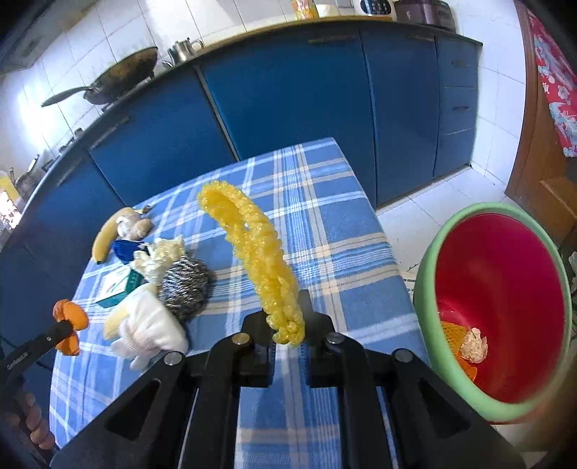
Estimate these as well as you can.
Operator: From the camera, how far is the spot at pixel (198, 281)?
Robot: around 18.8 centimetres
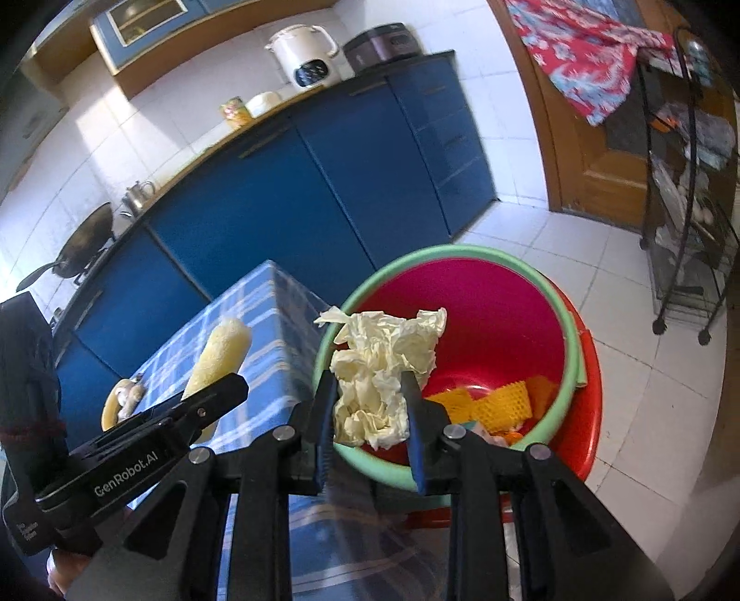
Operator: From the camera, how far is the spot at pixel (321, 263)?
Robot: around 85.1 centimetres
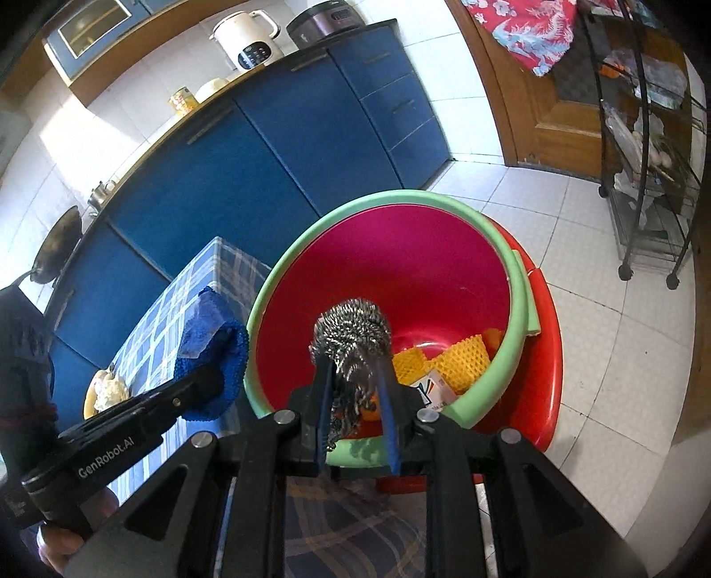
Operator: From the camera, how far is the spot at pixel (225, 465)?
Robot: around 6.2 centimetres
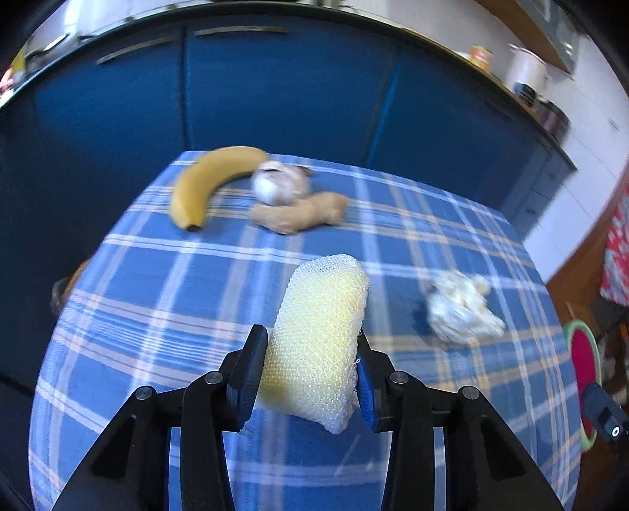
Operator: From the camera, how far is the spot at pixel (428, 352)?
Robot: around 15.3 centimetres
